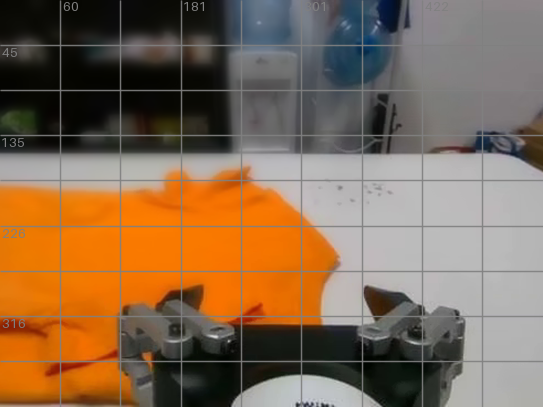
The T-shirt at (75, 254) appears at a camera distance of 37.0 centimetres.
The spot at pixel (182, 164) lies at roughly 61.0 centimetres from the camera.
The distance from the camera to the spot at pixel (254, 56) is 154.3 centimetres.
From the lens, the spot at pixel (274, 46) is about 162.7 centimetres away.
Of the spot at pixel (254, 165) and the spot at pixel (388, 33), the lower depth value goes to the spot at pixel (254, 165).
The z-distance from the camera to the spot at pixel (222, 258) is 36.7 centimetres.
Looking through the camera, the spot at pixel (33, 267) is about 35.2 centimetres away.
